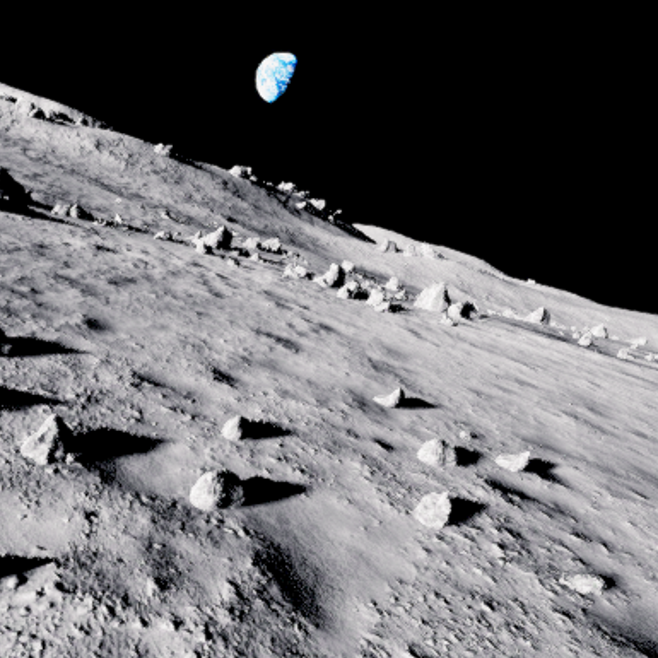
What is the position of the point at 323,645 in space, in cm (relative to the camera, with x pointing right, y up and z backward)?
(-3, -171, -286)

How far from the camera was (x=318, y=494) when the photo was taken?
14.9 ft

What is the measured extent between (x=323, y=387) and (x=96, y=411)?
11.0ft

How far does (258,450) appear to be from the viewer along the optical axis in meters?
5.12

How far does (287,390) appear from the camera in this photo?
7.17 metres

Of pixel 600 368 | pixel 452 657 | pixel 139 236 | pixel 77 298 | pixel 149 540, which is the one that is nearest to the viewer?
pixel 452 657

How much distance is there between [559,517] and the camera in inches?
208

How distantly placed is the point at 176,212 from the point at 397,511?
53.2m

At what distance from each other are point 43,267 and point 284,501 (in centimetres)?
939

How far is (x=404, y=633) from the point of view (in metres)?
3.11

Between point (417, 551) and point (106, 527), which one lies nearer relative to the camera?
point (106, 527)

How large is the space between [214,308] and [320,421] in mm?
5951

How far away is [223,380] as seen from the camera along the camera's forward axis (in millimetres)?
6958

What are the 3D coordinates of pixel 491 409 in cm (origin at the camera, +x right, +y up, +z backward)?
(264, -133, -874)

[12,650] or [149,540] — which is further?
[149,540]

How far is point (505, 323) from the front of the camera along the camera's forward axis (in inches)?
866

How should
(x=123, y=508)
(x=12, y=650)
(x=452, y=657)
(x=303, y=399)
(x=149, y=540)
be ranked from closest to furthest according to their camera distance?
(x=12, y=650) → (x=452, y=657) → (x=149, y=540) → (x=123, y=508) → (x=303, y=399)

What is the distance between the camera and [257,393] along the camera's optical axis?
6.74 meters

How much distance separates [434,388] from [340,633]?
6.50 meters

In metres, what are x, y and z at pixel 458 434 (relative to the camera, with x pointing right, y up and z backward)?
(1.71, -1.41, -7.07)

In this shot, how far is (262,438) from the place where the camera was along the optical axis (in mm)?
5424

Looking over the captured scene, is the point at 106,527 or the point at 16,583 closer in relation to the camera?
the point at 16,583

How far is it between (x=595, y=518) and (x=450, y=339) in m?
9.58
